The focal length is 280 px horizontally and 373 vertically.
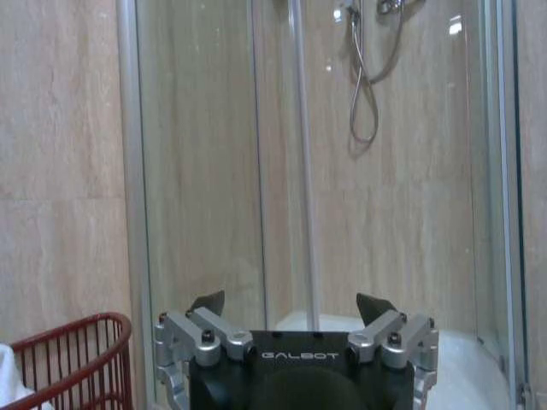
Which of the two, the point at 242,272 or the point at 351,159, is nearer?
the point at 242,272

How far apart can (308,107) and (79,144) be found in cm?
97.1

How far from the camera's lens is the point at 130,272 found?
69.0 centimetres

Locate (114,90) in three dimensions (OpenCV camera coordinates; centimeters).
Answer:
(-40.8, -21.9, 69.1)

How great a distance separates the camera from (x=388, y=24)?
117.6cm

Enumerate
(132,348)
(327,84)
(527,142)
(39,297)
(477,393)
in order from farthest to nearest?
1. (327,84)
2. (527,142)
3. (477,393)
4. (132,348)
5. (39,297)

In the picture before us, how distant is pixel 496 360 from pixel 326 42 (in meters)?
1.132

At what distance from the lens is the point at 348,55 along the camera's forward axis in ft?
4.117

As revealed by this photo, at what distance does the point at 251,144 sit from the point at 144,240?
587mm

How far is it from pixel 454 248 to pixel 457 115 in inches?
14.85

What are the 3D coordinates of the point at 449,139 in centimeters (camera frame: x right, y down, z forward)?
(65.8, -19.7, 106.5)

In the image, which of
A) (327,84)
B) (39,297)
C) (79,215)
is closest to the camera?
(39,297)

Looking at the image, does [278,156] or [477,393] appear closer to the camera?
[477,393]

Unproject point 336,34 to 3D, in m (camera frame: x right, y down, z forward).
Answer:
(0.267, -0.601, 1.283)

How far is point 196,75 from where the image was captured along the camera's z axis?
0.893m

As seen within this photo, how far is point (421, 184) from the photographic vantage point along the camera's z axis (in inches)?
43.69

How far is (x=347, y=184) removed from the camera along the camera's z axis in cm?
125.0

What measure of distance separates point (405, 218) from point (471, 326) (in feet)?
1.214

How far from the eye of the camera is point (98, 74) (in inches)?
26.00

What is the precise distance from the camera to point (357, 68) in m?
1.233

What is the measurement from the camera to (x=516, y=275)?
66.6cm

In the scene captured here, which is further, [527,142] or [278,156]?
[278,156]

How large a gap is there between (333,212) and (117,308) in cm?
90.3
